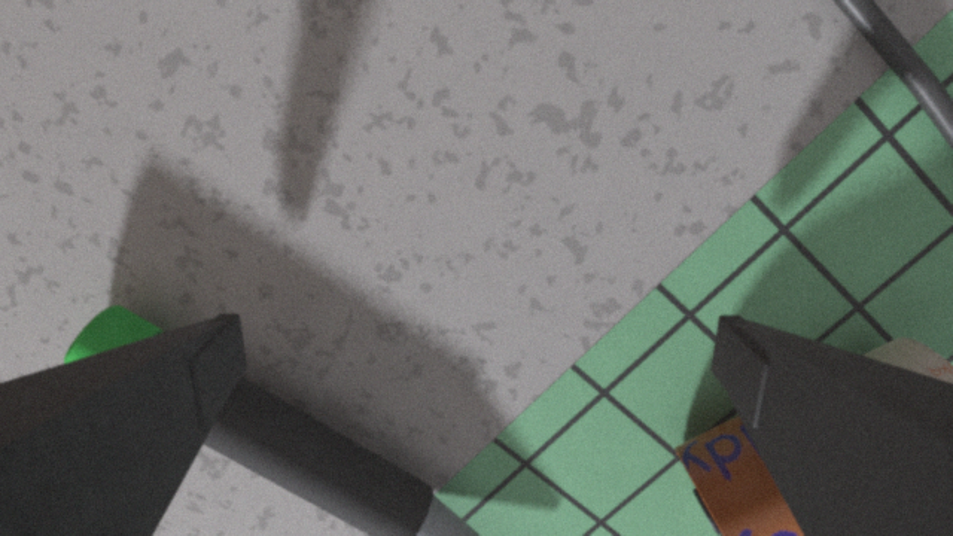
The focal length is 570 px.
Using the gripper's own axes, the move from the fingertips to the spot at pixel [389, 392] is 1 inch left, 1 inch down and 1 inch forward.
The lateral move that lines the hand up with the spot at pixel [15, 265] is 4 inches left.
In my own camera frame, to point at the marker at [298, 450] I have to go down.
